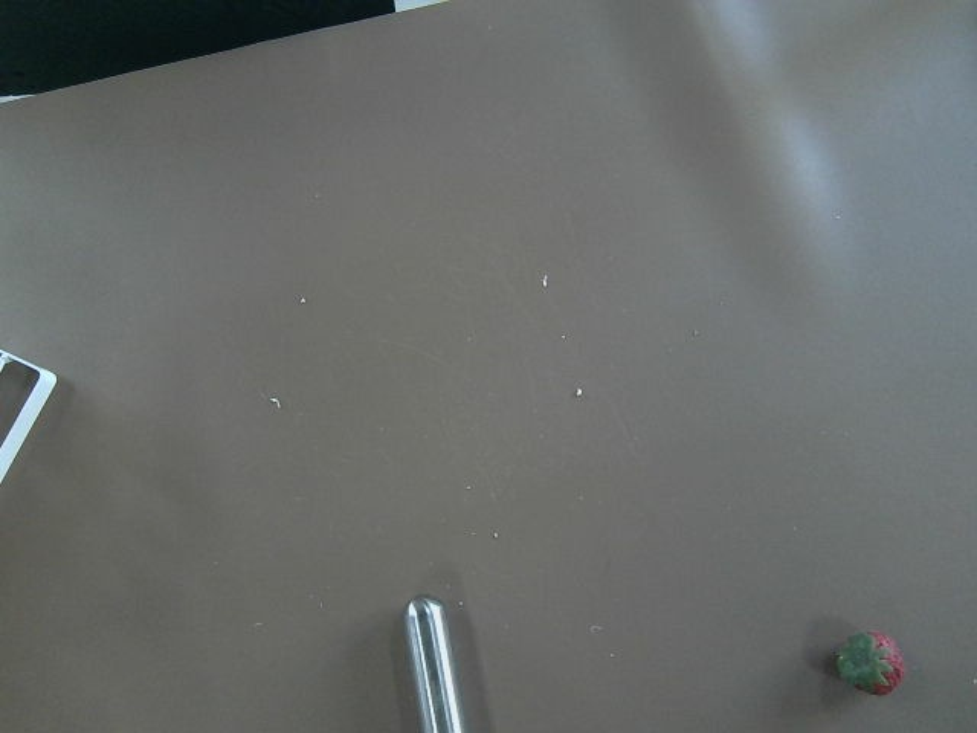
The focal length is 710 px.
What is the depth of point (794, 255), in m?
0.443
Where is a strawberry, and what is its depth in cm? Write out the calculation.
Pixel: (870, 657)
Edges: (858, 688), (885, 635)
Span in the image = sqrt((885 - 858)**2 + (688 - 635)**2) = 59 px
Real span ~ 3.1 cm
Distance = focal length * real span / span in the image = 710 * 3.1 / 59 = 37.3 cm
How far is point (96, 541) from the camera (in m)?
0.397
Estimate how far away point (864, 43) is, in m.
0.474
